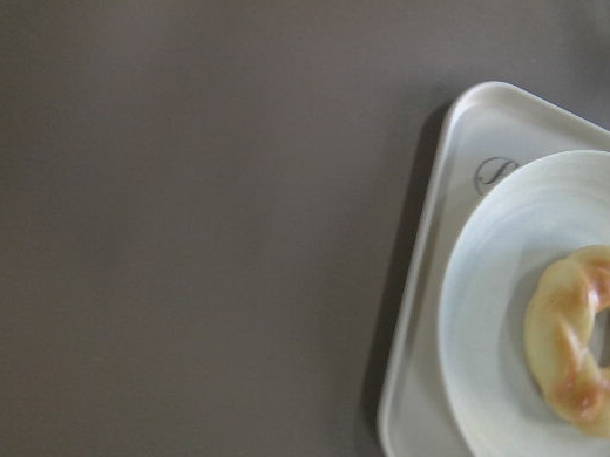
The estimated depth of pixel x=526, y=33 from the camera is 12.1 in.
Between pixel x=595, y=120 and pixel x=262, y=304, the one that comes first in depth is pixel x=262, y=304.
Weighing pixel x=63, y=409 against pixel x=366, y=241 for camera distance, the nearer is pixel x=63, y=409.
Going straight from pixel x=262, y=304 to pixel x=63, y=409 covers 3.4 in.
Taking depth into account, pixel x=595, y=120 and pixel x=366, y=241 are 6.7 in apart.
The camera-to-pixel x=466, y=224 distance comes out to 10.5 in.
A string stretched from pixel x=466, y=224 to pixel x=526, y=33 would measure 4.9 in.
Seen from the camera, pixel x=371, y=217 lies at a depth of 10.3 in.
